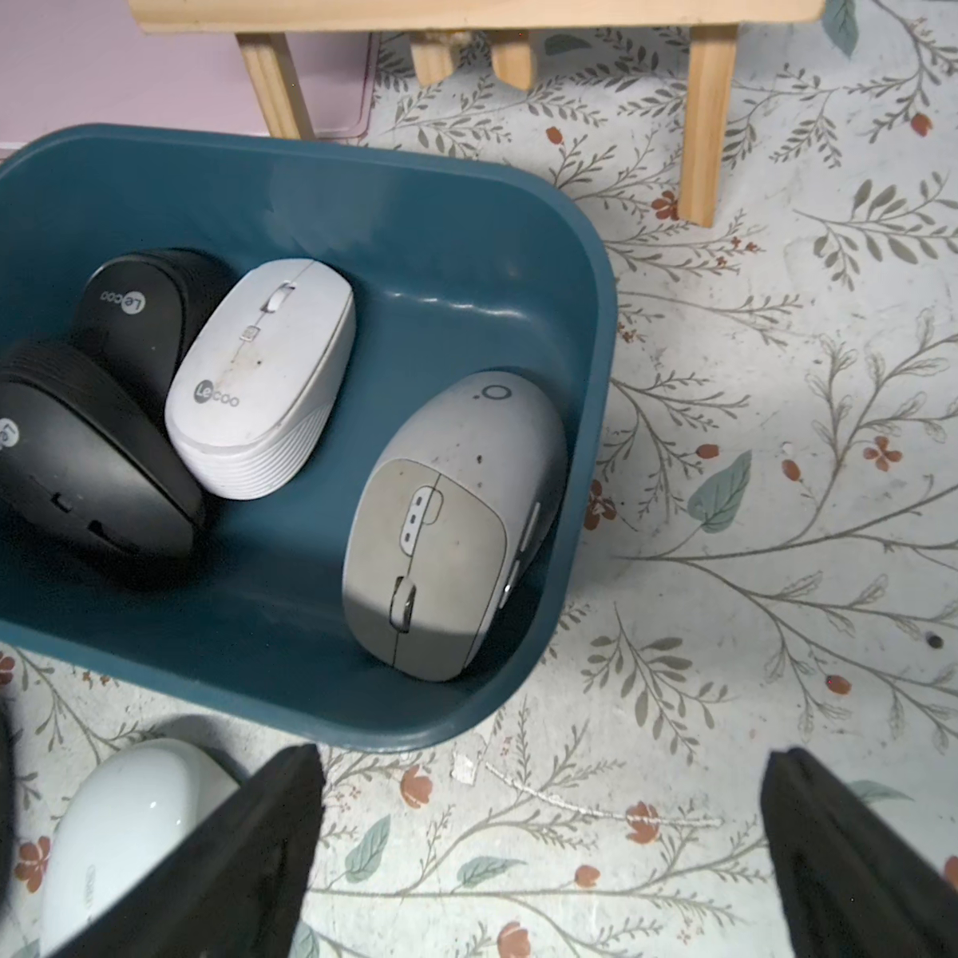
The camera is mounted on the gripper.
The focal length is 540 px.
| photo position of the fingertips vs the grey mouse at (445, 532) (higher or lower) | Lower |
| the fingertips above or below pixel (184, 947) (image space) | Above |
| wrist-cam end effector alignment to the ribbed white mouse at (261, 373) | 11.1 cm left, then 2.7 cm up |
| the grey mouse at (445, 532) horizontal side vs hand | Left |
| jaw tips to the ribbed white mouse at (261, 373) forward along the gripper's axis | 13.5 cm |
